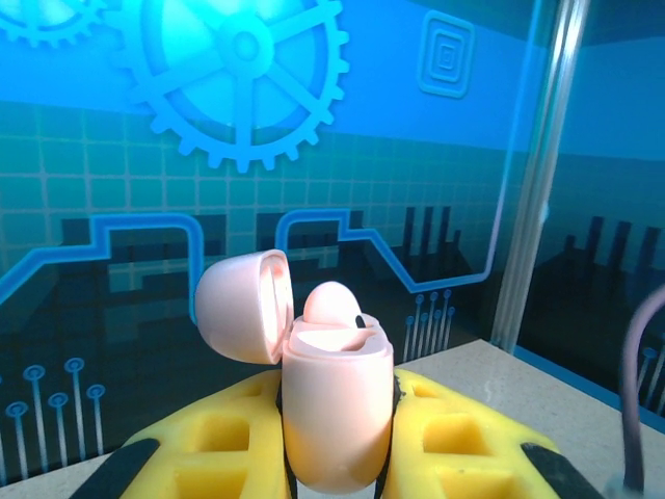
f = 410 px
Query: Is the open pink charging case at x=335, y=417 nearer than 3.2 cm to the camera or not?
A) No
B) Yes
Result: A
